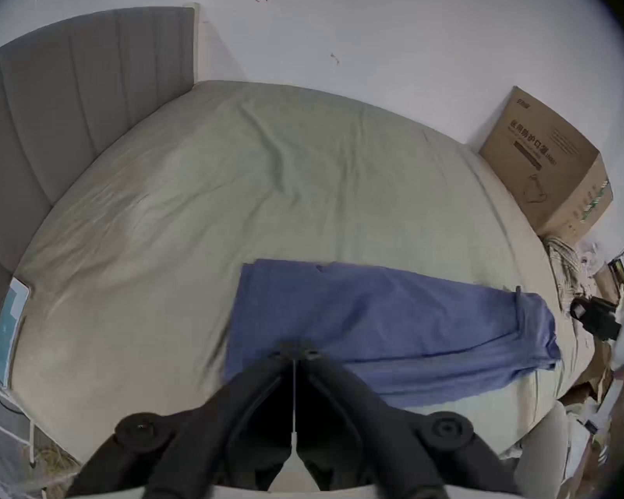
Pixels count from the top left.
depth from camera for the point at column 163, row 74
In metres, please. Answer in a sentence. The point at column 163, row 74 lies at roughly 0.446 m from the camera.
depth from camera for the point at column 358, row 164
In metres, please. Answer in a sentence. The point at column 358, row 164 lies at roughly 0.443 m from the camera.
depth from camera for the point at column 301, row 90
In metres, please. Answer in a sentence. The point at column 301, row 90 lies at roughly 0.743 m from the camera.
